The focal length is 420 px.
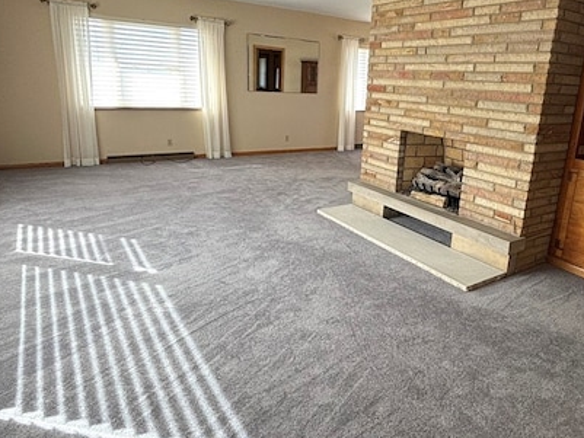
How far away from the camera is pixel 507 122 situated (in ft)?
9.40

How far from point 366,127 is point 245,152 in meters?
3.56

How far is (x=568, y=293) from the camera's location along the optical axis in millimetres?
2688

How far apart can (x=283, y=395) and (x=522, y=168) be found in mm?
2211

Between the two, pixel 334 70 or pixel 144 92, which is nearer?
pixel 144 92

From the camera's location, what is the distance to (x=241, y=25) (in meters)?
6.83

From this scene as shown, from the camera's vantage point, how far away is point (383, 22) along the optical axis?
12.8 feet

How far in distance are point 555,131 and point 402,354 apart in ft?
6.48

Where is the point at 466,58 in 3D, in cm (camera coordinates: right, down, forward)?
(138, -126, 308)

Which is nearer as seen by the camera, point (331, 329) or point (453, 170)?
point (331, 329)

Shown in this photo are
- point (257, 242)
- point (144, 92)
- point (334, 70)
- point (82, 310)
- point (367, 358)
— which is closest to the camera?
point (367, 358)

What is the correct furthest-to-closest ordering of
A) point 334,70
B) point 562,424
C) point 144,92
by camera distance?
point 334,70 → point 144,92 → point 562,424

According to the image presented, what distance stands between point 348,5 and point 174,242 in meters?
4.72

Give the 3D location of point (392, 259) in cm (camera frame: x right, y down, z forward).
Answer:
(80, 32, 328)

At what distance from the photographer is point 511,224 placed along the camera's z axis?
295cm

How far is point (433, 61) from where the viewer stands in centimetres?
338

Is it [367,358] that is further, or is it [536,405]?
[367,358]

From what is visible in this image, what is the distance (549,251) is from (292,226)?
2234 mm

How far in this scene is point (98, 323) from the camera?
2.50 metres

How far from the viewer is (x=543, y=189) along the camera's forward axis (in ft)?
9.48

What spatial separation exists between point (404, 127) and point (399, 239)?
1.08m

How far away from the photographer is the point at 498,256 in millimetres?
2964

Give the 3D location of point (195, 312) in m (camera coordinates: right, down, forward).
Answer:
(-0.53, 0.53, 2.60)
